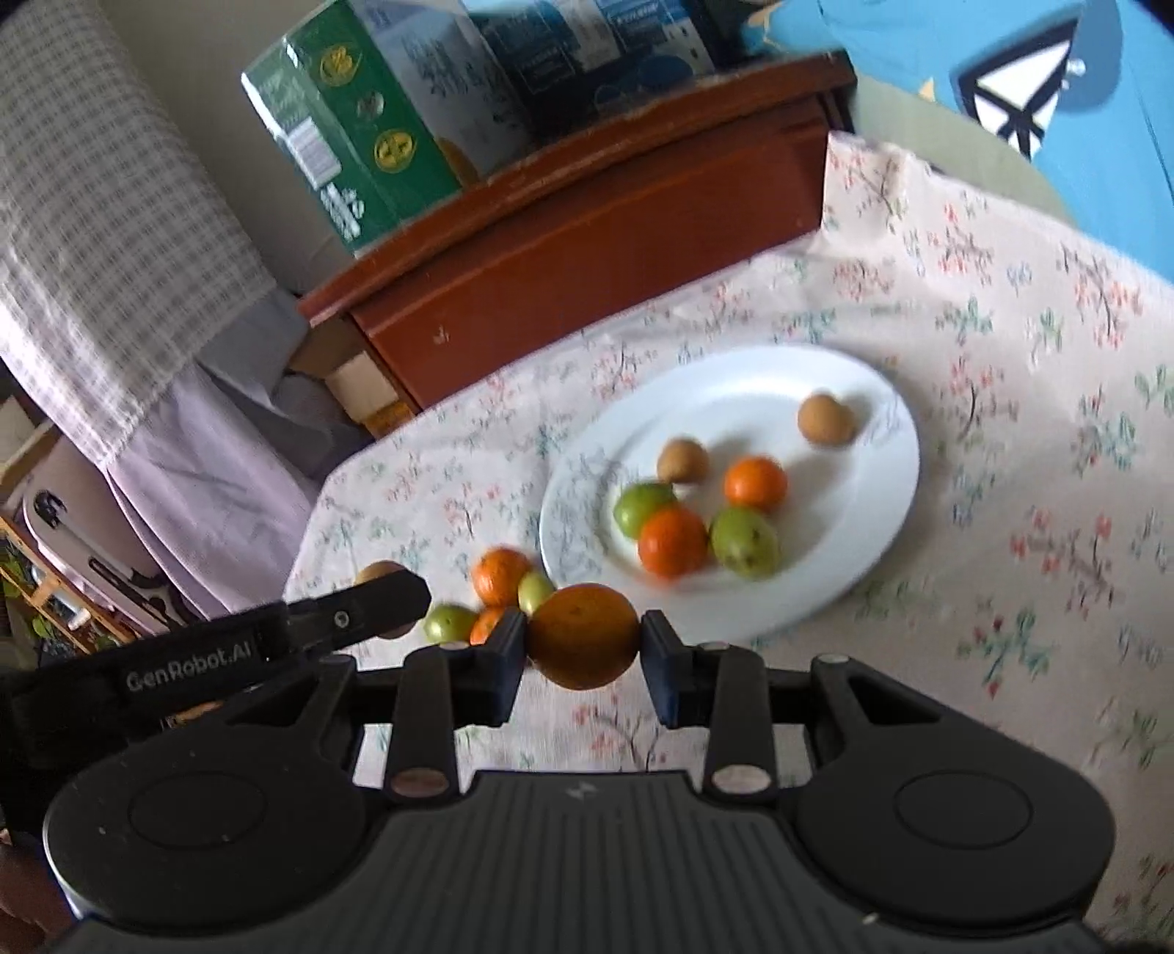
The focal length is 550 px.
For the white plate seen at 850,498 to reach the orange seen at 585,634, which depth direction relative to the camera is needed: farther or closer?
closer
To be placed on the orange seen at 585,634, does the brown round fruit seen at 825,422 have to go down or up in the frame?
down
Quick check: is the green fruit seen at 743,541 narrow enough for fingers that open to 2 inches?
yes
The orange seen at 585,634 is the target. Which way does the brown round fruit seen at 825,422 have to move in the image to reach it, right or left?
left
To place the orange seen at 585,634 at the white plate seen at 850,498, which direction across the image would it travel, left or right?
right
Is the width of the orange seen at 585,634 smaller than 3 inches?
yes
